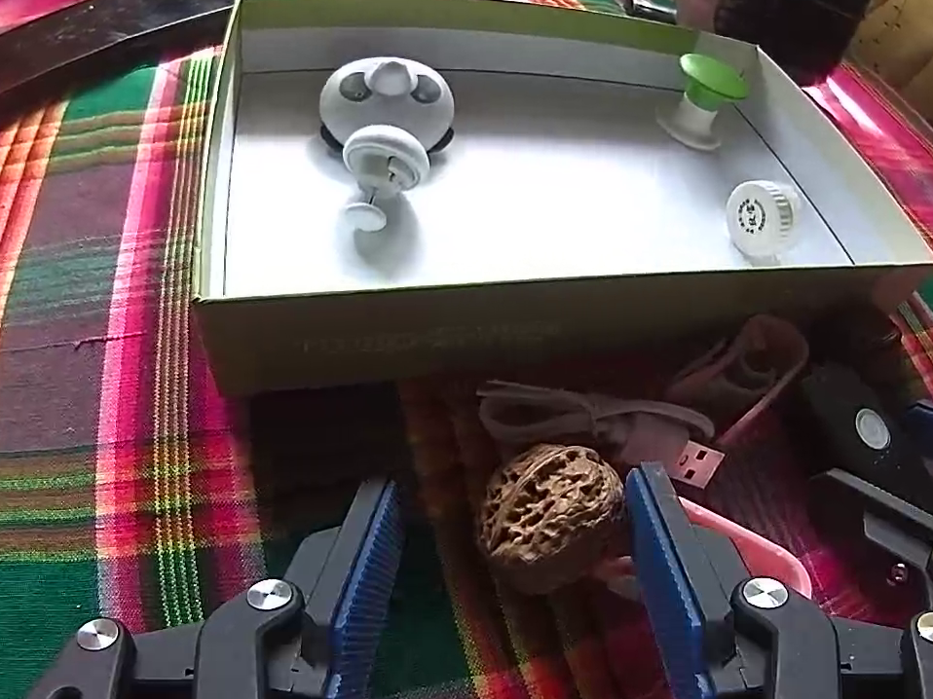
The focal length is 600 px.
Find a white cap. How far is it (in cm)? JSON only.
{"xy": [759, 210], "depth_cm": 19.4}
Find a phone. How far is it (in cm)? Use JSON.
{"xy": [174, 13], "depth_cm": 20.9}
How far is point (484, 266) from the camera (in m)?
0.171
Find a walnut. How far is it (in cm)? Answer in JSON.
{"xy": [553, 514], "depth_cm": 10.7}
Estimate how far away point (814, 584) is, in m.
0.135
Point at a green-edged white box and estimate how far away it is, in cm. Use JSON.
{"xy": [564, 229], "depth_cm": 18.9}
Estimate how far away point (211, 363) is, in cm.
11.6
